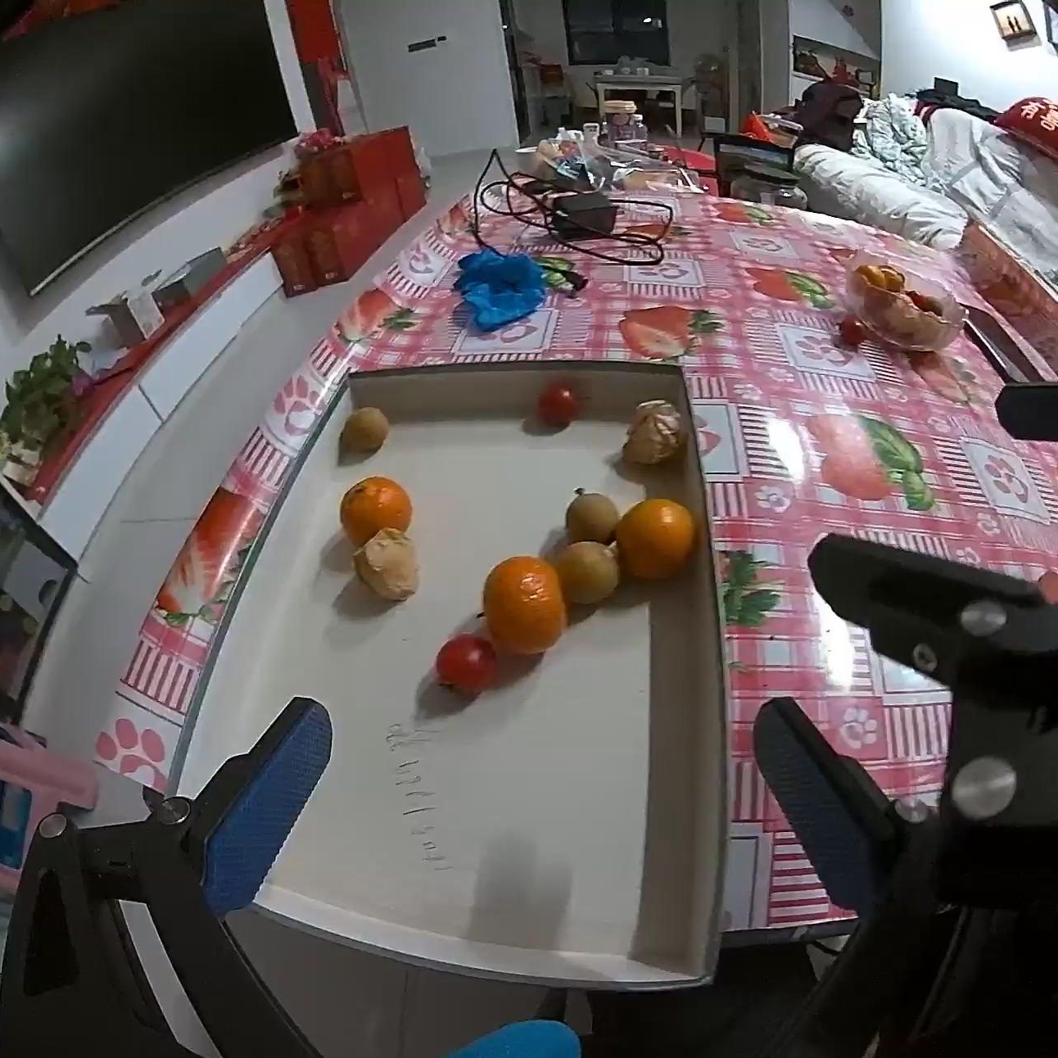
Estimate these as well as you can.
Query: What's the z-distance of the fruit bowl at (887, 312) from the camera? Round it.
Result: Roughly 12 in
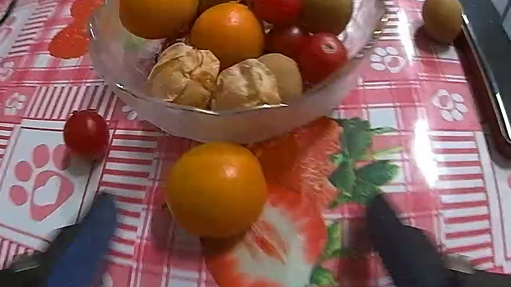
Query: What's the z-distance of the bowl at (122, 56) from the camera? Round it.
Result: Roughly 5 in
